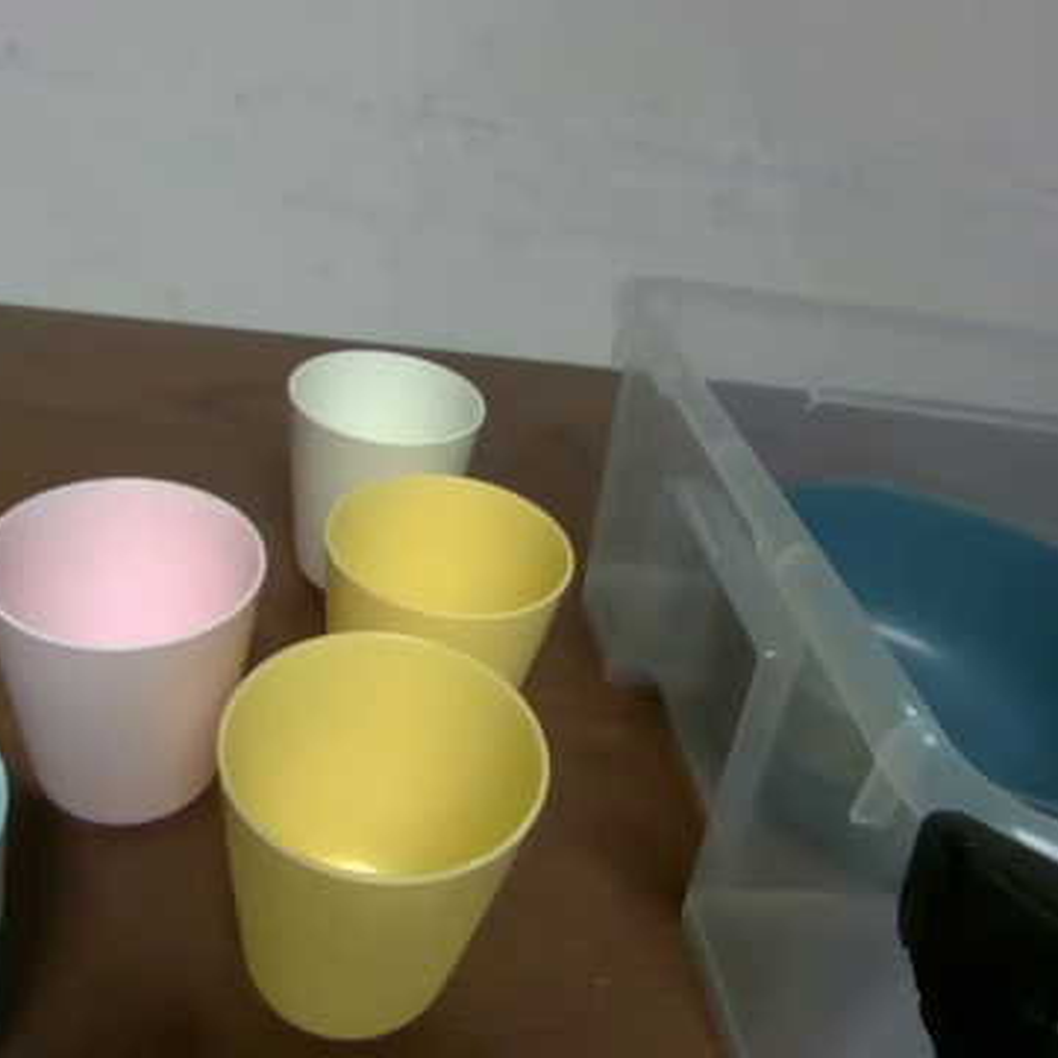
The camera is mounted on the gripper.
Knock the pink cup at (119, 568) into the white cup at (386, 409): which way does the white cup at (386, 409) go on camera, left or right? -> Right.
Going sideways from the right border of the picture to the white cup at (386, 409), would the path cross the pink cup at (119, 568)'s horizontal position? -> No.
